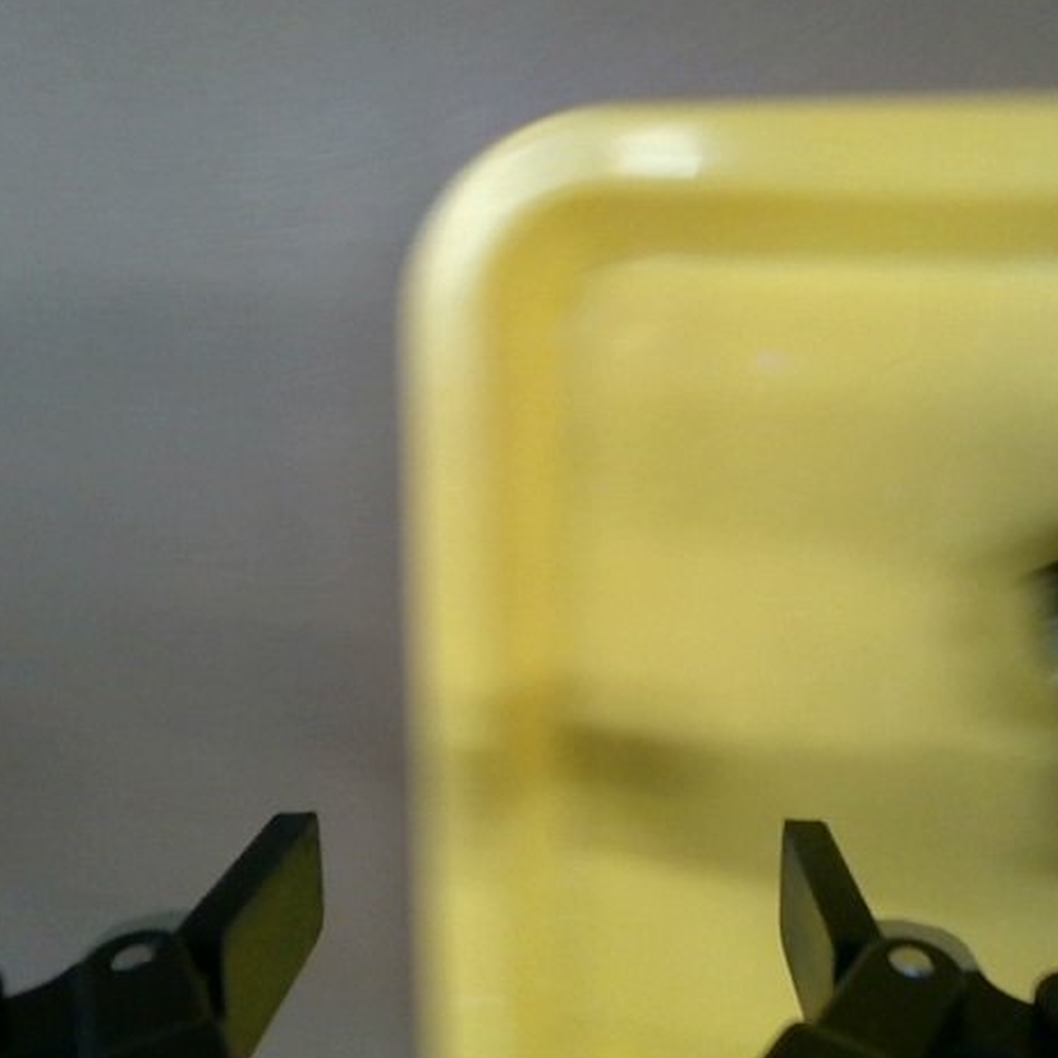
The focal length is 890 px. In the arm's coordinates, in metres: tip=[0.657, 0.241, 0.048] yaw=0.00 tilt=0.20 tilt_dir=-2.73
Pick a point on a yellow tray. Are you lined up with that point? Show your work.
Yellow tray: pixel (776, 377)
Where the gripper would land: (608, 734)
Error right in the image ≈ 0.038 m
Error up in the image ≈ 0.084 m
Image right, in the arm's axes = (cos(yaw), sin(yaw)) = (cos(0.00), sin(0.00)) = (1.000, 0.000)
Image up, in the arm's axes = (-sin(yaw), cos(yaw)) = (0.000, 1.000)
Move = error right · image right + error up · image up = 0.038 · (1.000, 0.000) + 0.084 · (0.000, 1.000) = (0.038, 0.084) m
Target = tip + move = (0.657, 0.241) + (0.038, 0.084) = (0.695, 0.325) m
Distance to move = √(0.038² + 0.084²) = 0.092 m
Lined up (within 0.02 m)? 0.092 ≥ 0.02, so no
